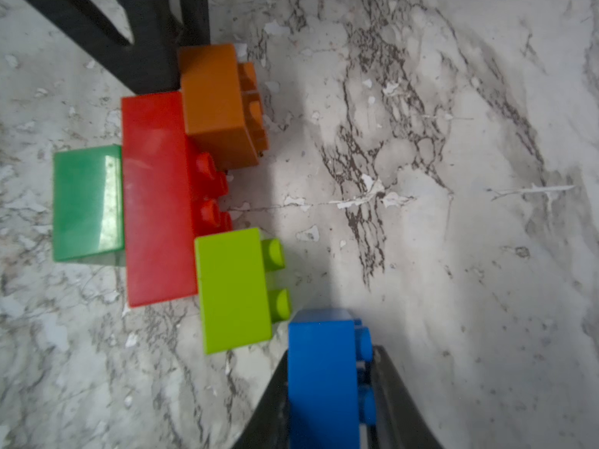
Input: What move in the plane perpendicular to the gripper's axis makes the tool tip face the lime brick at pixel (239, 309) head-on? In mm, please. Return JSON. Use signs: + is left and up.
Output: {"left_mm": 26, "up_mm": 33}
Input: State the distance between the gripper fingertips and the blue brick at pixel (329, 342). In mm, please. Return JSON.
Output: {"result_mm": 21}
